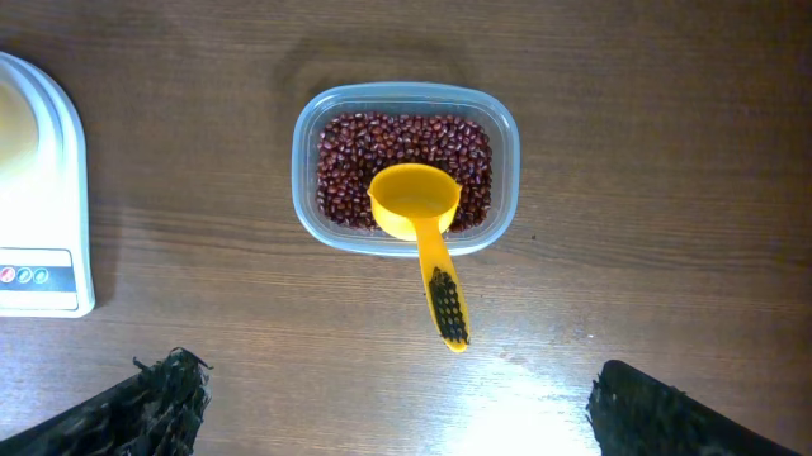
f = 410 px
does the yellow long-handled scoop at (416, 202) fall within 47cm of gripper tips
yes
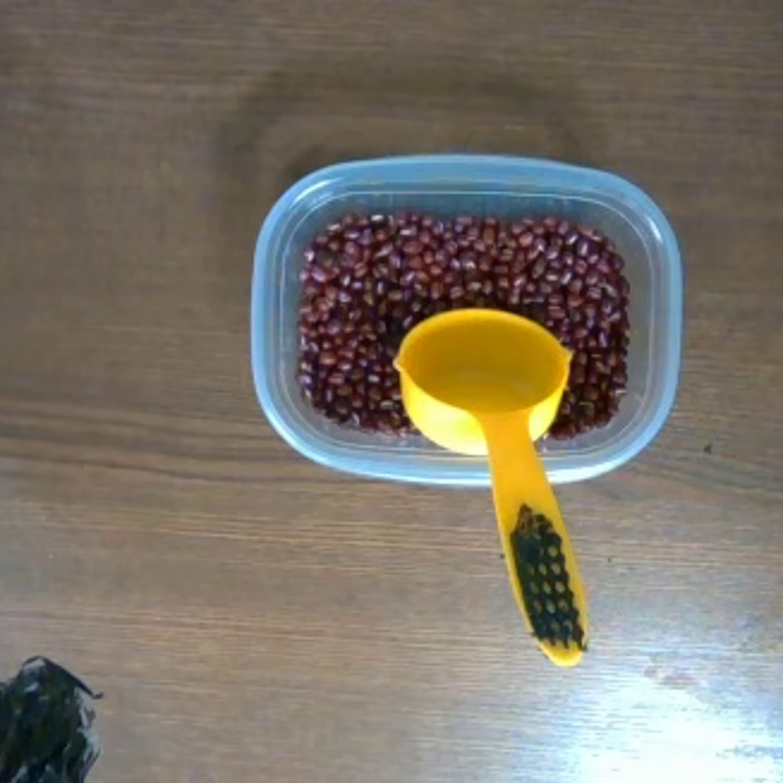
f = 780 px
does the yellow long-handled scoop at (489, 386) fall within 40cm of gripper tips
yes
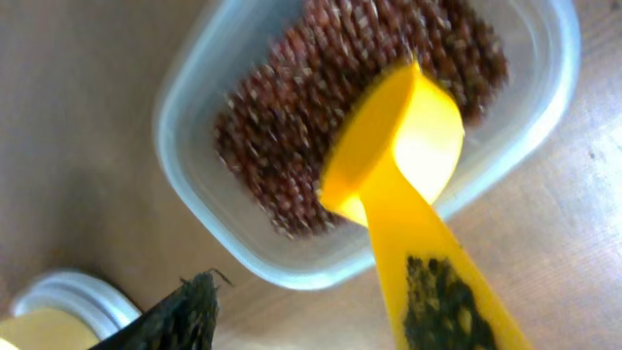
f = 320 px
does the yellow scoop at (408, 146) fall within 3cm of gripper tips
no
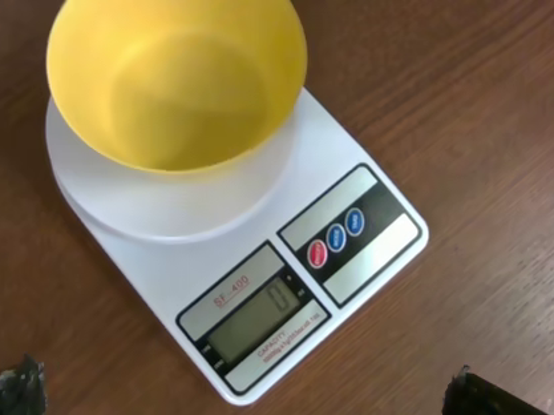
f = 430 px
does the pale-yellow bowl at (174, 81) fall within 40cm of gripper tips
yes
